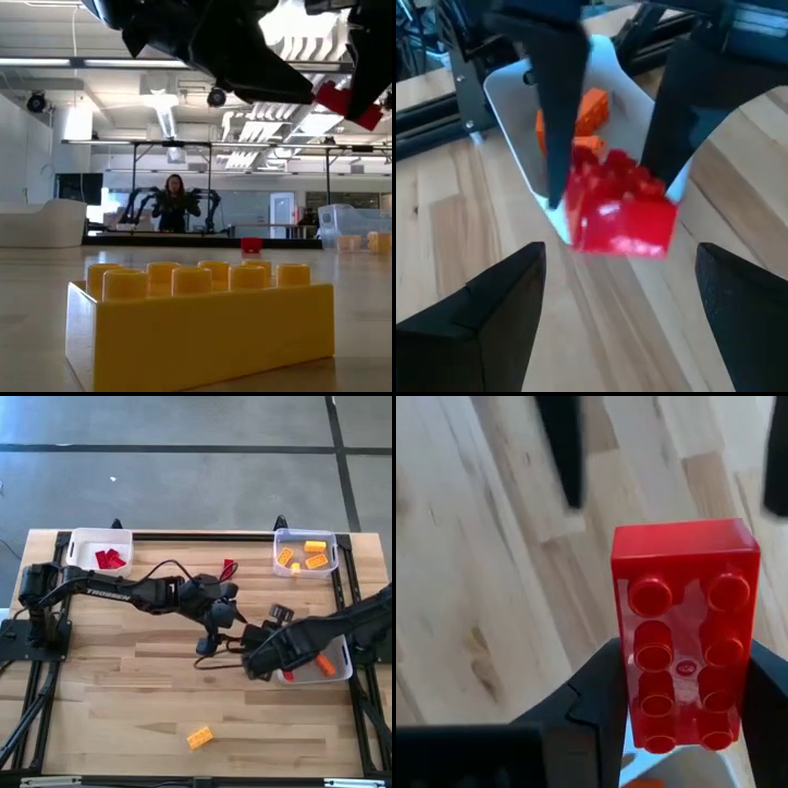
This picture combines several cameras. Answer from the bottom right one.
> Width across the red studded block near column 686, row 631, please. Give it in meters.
0.031m.
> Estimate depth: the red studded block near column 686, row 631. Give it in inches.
3.2in.
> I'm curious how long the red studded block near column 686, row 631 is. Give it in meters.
0.061m.
